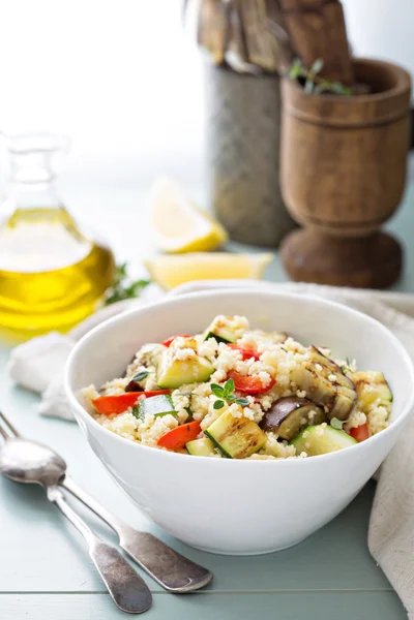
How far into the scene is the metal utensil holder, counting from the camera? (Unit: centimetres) around 96.7cm
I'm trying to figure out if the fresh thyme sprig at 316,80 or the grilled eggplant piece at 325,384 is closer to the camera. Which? the grilled eggplant piece
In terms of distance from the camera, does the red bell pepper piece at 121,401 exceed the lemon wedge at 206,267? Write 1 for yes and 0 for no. 0
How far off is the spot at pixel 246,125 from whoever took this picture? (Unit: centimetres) around 95.6cm
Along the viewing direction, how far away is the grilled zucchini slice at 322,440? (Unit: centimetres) around 65.9cm
